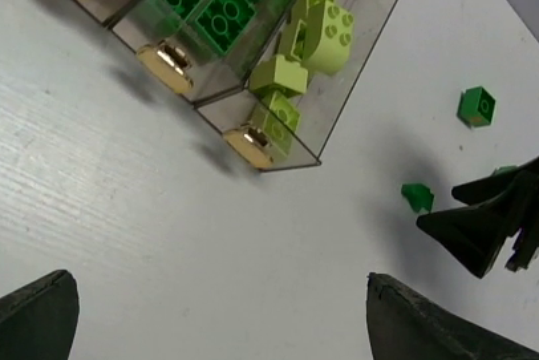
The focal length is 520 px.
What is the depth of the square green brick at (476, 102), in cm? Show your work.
Physical span: about 4.1 cm
Edges: (476, 88), (476, 126)
Apparent span = 126 - 88 = 38 px
Distance from the camera = focal length * physical span / apparent span = 520 * 4.1 / 38 = 56.1 cm
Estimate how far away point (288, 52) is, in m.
0.403
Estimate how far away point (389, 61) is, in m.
0.506
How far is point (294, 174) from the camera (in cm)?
43.4
